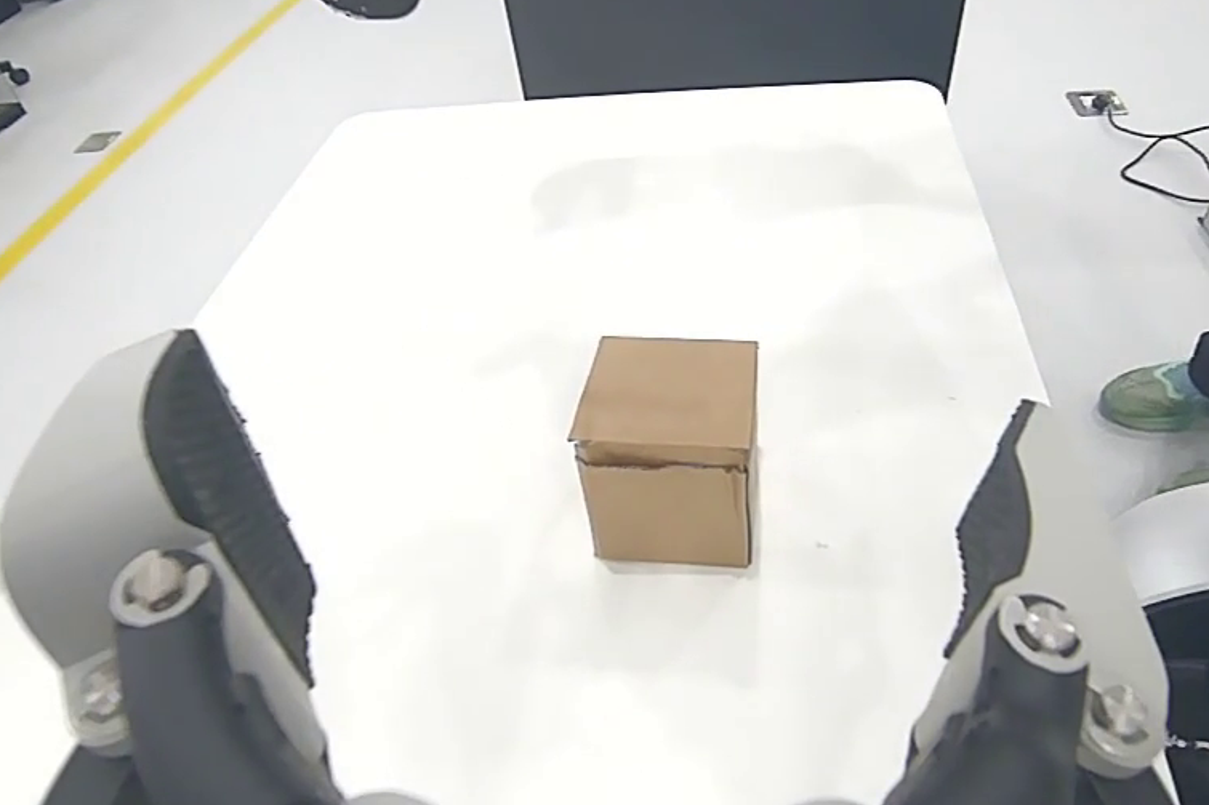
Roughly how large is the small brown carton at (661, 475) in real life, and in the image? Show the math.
Actual span ≈ 11.0 cm
Opposite edges: (659, 562), (665, 339)
Span in the image = sqrt((665 - 659)^2 + (562 - 339)^2) = 223 px
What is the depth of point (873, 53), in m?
1.237
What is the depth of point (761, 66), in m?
1.282
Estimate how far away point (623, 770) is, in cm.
32.3
